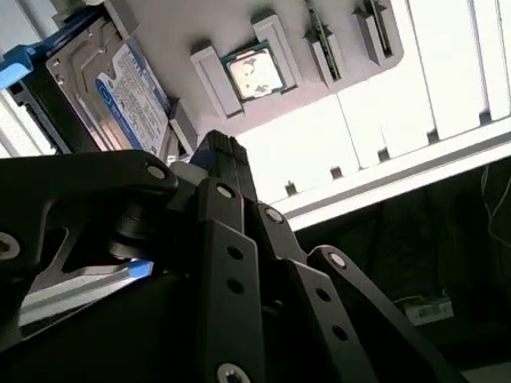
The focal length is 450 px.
Edge to edge, the processor chip at [253, 69] spans 0.032 meters.
The distance between the lens and the processor chip at [253, 69] is 0.321 meters.
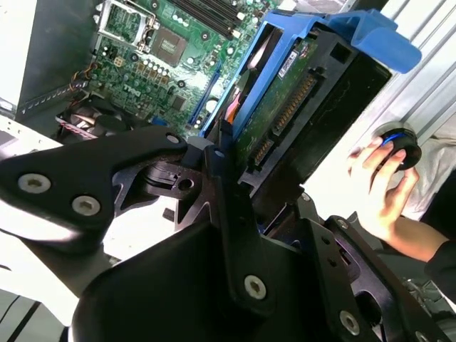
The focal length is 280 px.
The distance between the lens and the processor chip at [168, 46] is 0.388 meters.
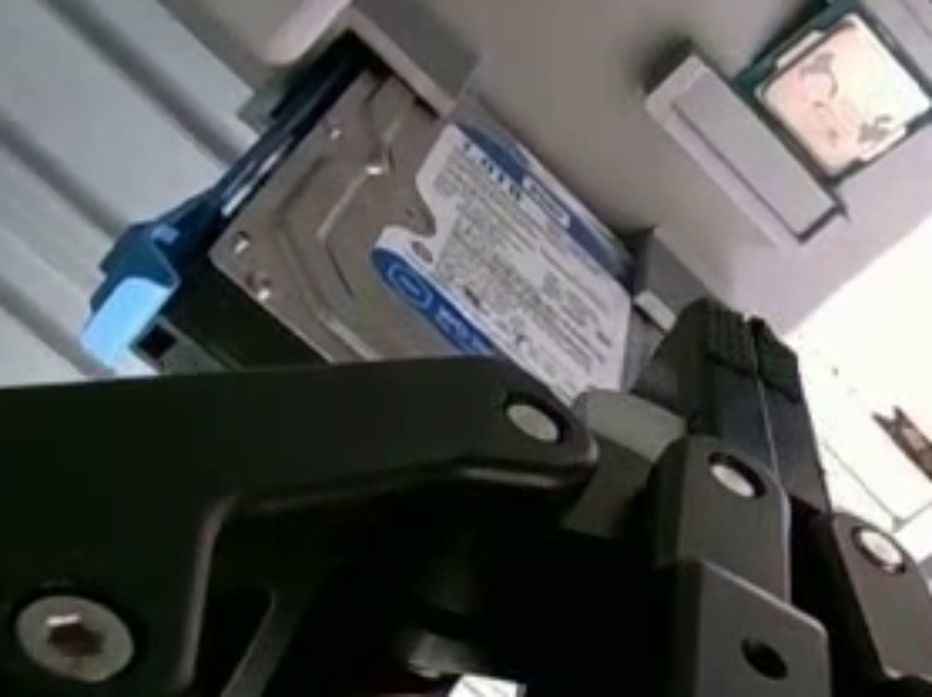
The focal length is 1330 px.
The distance between the lens and the processor chip is 0.318 meters.
